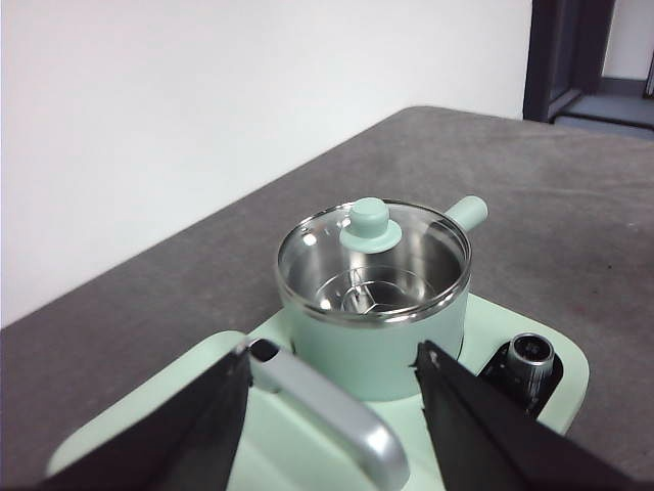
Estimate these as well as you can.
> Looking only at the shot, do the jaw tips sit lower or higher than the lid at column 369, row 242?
lower
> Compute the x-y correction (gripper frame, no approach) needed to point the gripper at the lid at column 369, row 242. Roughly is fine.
right: 3 cm, down: 5 cm
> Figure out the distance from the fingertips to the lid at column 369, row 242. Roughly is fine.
about 23 cm
